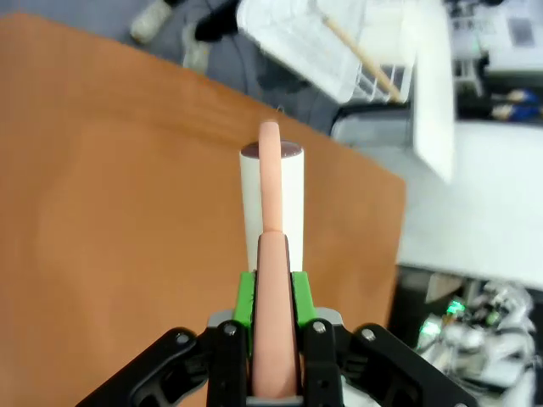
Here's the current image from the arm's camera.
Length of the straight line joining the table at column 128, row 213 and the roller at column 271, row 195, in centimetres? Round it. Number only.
30
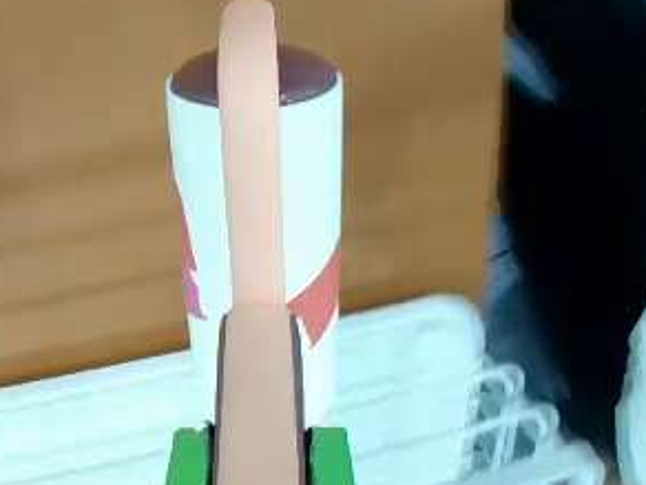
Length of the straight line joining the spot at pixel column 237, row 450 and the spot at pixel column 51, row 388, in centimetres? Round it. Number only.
30
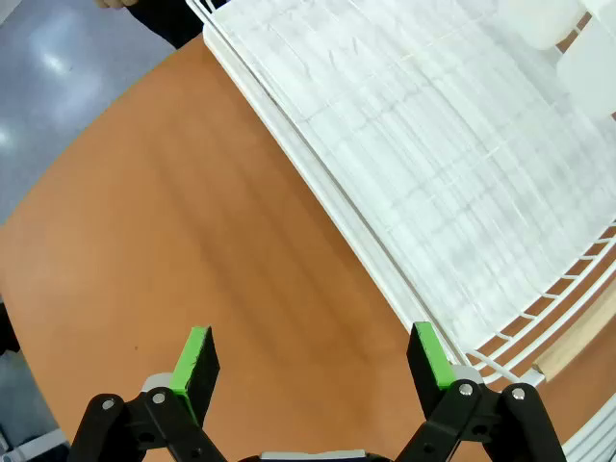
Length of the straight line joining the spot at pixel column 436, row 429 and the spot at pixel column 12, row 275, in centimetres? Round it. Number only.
50
